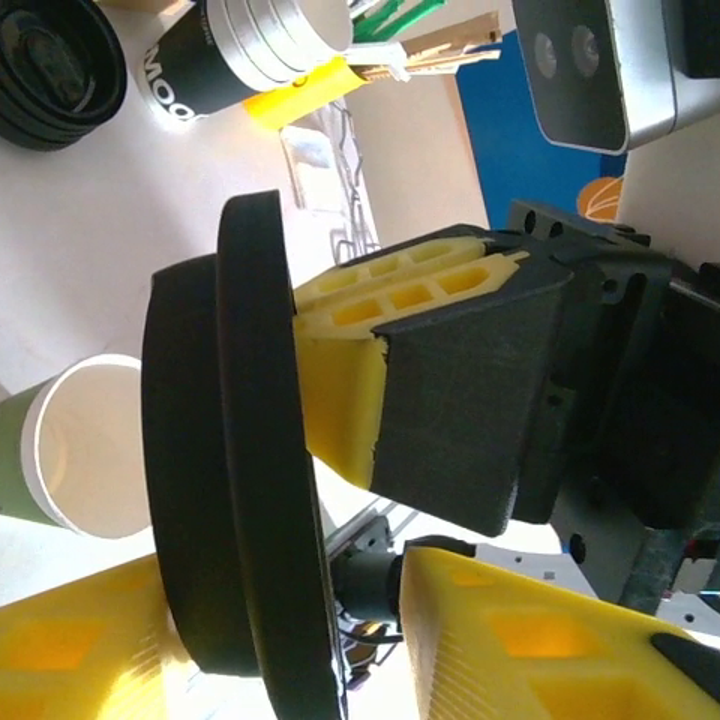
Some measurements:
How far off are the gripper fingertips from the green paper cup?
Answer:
302 mm.
